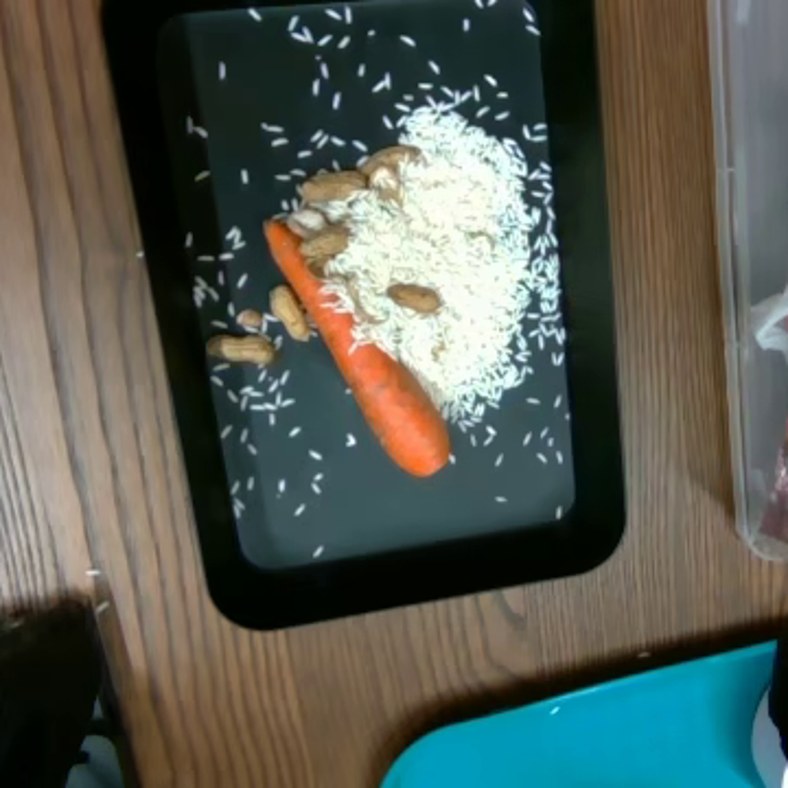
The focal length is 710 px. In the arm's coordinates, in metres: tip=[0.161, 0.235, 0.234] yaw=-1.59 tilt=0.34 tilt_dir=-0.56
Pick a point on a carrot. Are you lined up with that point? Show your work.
Carrot: at (403, 419)
Going straight down, the gripper lands at: (342, 385)
Error right in the image ≈ 0.025 m
Error up in the image ≈ -0.012 m
Image right, in the arm's axes = (cos(yaw), sin(yaw)) = (cos(-1.59), sin(-1.59)) = (-0.019, -1.000)
Image up, in the arm's axes = (-sin(yaw), cos(yaw)) = (1.000, -0.019)
Move = error right · image right + error up · image up = 0.025 · (-0.019, -1.000) + (-0.012) · (1.000, -0.019) = (-0.012, -0.025) m
New position = tip + move = (0.161, 0.235) + (-0.012, -0.025) = (0.149, 0.210) m
Length of the move = √((-0.012)² + (-0.025)²) = 0.028 m
Lined up (within 0.02 m)? 0.028 ≥ 0.02, so no
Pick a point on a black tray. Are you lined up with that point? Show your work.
Black tray: at (399, 539)
Going straight down, the gripper lands at: (342, 385)
Error right in the image ≈ 0.026 m
Error up in the image ≈ -0.077 m
Image right, in the arm's axes = (cos(yaw), sin(yaw)) = (cos(-1.59), sin(-1.59)) = (-0.019, -1.000)
Image up, in the arm's axes = (-sin(yaw), cos(yaw)) = (1.000, -0.019)
Move = error right · image right + error up · image up = 0.026 · (-0.019, -1.000) + (-0.077) · (1.000, -0.019) = (-0.077, -0.025) m
New position = tip + move = (0.161, 0.235) + (-0.077, -0.025) = (0.084, 0.210) m
Length of the move = √((-0.077)² + (-0.025)²) = 0.081 m
Lined up (within 0.02 m)? 0.081 ≥ 0.02, so no
